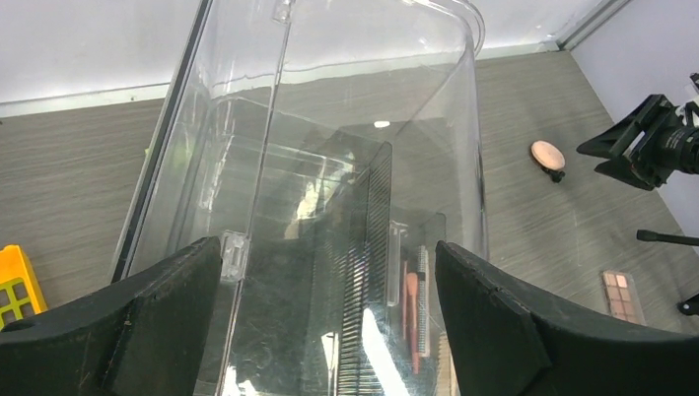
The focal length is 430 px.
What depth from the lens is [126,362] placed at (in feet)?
0.27

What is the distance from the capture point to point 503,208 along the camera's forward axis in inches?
25.51

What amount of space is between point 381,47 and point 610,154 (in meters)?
0.48

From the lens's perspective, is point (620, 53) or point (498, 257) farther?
point (620, 53)

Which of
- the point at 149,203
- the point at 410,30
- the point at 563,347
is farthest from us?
the point at 410,30

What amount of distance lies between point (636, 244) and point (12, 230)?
0.88m

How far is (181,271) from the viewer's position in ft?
0.36

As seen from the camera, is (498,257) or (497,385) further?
(498,257)

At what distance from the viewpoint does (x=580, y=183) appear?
0.74 m

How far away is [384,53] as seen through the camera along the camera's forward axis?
269 millimetres

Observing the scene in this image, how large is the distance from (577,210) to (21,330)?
2.519ft

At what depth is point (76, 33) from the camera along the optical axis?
41.8 cm

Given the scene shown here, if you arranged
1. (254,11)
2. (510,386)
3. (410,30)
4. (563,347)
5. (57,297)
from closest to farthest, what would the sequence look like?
(563,347), (510,386), (254,11), (410,30), (57,297)

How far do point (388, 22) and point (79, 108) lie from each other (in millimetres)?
395

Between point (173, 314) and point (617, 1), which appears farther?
point (617, 1)

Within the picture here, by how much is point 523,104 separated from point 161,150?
0.73 metres

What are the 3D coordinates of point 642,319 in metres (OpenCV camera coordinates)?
(0.444, 0.185, 0.660)

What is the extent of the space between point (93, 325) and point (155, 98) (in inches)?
19.93

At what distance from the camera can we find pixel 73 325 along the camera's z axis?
0.234 ft

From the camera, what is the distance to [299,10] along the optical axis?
0.749ft

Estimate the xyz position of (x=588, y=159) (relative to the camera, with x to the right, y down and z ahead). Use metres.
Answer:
(0.423, -0.069, 0.769)

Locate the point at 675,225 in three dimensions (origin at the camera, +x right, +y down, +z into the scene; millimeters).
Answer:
(589, 49, 786)

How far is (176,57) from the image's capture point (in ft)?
1.65
